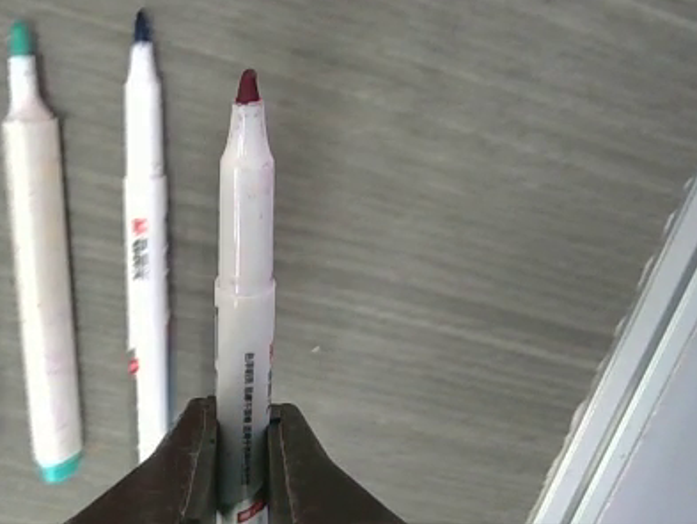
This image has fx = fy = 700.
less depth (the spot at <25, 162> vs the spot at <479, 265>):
The spot at <25, 162>
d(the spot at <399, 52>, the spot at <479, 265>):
5.9 cm
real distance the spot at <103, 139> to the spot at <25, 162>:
2.0 cm
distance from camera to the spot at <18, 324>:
16.9 cm
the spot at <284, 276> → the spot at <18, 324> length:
7.0 cm
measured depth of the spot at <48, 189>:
15.5 cm
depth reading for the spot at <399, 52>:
17.4 cm
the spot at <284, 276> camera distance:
18.1 cm
